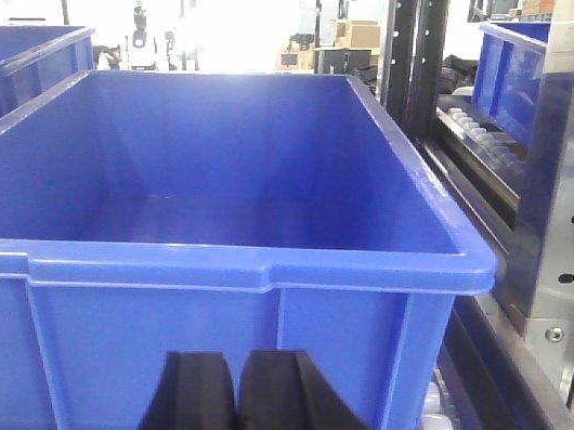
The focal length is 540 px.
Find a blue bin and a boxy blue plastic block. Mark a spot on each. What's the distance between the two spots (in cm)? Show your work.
Blue bin: pixel (512, 54), depth ~ 94.4 cm
Boxy blue plastic block: pixel (28, 59), depth ~ 80.6 cm
Difference in the image plane ~ 79.3 cm
Depth difference = 94.4 - 80.6 = 13.8 cm
Distance = sqrt(difference in the image plane**2 + depth difference**2) = sqrt(79.3**2 + 13.8**2) = 80.5 cm
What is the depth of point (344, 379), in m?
0.327
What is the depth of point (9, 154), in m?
0.464
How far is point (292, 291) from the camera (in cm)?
29.3
